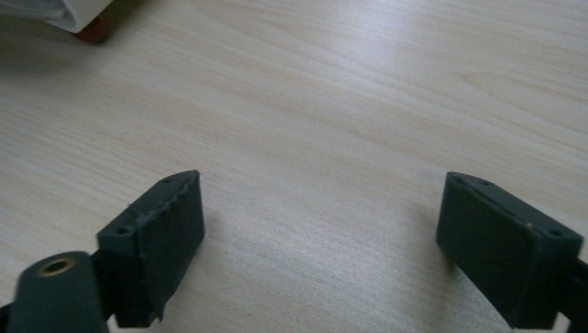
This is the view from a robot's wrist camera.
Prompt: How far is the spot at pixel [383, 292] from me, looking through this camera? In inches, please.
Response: Approximately 3.7 inches.

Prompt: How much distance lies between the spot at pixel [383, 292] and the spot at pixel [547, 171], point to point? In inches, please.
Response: Looks like 3.2 inches.

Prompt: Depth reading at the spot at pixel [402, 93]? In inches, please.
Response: Approximately 5.2 inches.

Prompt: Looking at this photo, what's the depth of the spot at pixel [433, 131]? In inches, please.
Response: It's roughly 4.8 inches from the lens.

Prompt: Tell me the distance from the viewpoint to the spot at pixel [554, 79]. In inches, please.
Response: It's about 5.4 inches away.

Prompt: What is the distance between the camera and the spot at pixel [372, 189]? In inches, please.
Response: Around 4.3 inches.

